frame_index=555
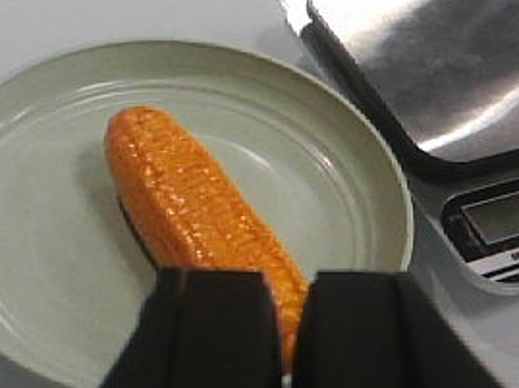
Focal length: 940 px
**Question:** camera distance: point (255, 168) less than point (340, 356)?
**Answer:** No.

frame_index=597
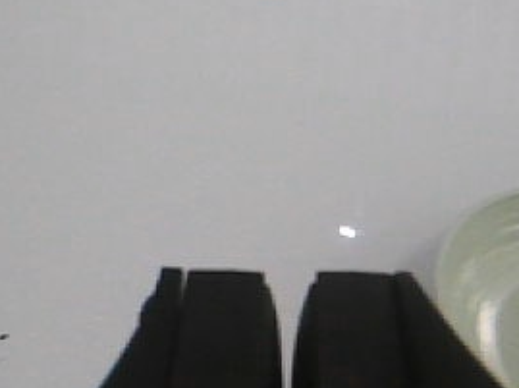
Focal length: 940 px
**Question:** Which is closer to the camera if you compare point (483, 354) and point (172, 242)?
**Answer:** point (483, 354)

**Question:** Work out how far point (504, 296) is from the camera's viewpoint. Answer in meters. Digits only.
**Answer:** 0.398

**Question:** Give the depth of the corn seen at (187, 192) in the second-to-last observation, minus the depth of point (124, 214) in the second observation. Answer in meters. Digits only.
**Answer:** -0.077

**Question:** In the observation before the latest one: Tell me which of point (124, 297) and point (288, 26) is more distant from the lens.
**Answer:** point (288, 26)

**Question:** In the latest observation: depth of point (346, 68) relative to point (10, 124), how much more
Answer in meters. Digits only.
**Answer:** 0.092

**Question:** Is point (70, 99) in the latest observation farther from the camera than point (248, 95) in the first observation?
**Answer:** Yes.

